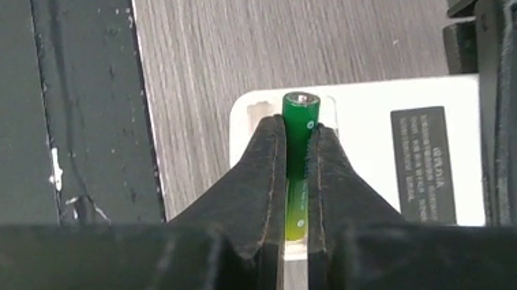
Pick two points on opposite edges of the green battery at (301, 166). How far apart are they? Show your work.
Physical size ≈ 3.5 cm
Edge pixels: (301, 93), (301, 238)
Size in the image = 238 - 93 = 145 px
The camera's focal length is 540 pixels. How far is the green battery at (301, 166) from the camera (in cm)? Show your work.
Depth = focal length × physical size / size in the image = 540 × 3.5 / 145 = 13.0 cm
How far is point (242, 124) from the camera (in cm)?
16.9
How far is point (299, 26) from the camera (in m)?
0.369
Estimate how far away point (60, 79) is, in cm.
33.3
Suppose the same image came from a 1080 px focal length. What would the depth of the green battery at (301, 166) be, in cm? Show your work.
Depth = focal length × physical size / size in the image = 1080 × 3.5 / 145 = 26.1 cm
